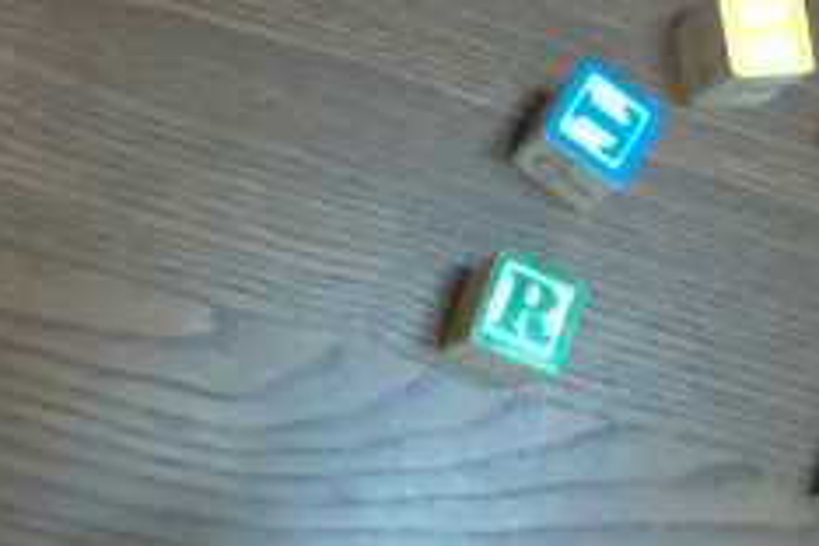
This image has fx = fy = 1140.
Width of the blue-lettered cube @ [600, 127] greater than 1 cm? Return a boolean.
true
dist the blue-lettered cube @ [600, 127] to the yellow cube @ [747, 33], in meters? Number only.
0.062
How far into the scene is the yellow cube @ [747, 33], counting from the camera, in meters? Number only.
0.360
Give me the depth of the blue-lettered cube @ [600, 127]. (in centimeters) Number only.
34.5
